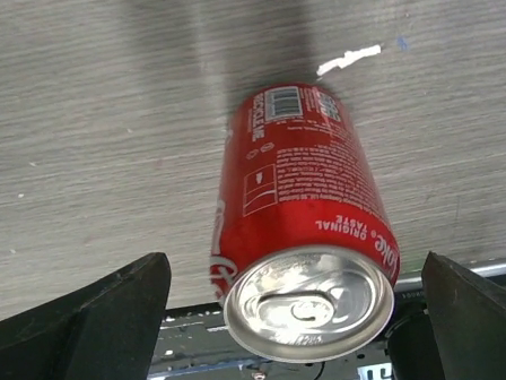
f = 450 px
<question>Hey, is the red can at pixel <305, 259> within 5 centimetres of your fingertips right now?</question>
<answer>yes</answer>
